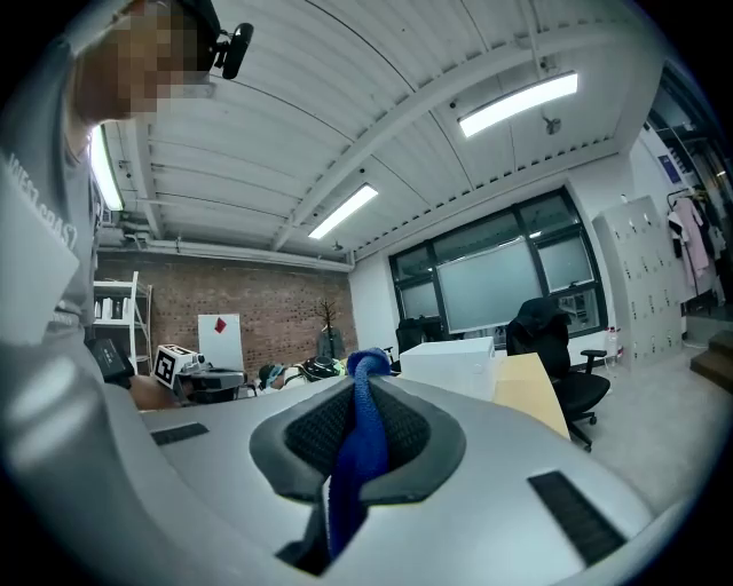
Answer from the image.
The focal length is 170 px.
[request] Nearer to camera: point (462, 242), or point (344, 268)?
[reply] I'd say point (462, 242).
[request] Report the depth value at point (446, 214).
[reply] It's 2.67 m away.
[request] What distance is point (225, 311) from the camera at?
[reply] Maybe 2.38 m.
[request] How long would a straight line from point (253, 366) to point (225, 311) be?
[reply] Best guess: 1.03 m.
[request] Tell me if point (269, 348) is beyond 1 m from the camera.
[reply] Yes.
